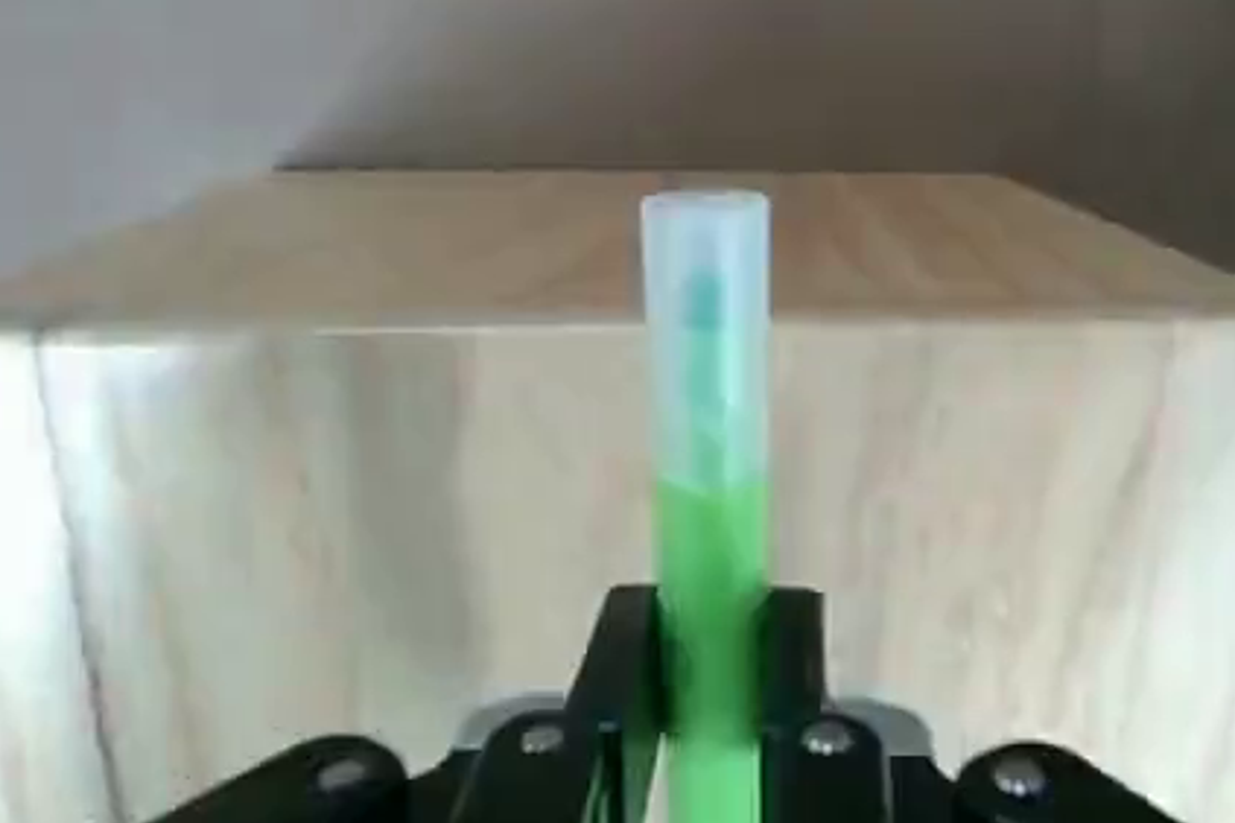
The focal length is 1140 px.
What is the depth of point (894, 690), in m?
0.209
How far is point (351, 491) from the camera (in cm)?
19.7
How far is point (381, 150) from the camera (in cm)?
38.9
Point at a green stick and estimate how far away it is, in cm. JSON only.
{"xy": [710, 529], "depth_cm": 13.7}
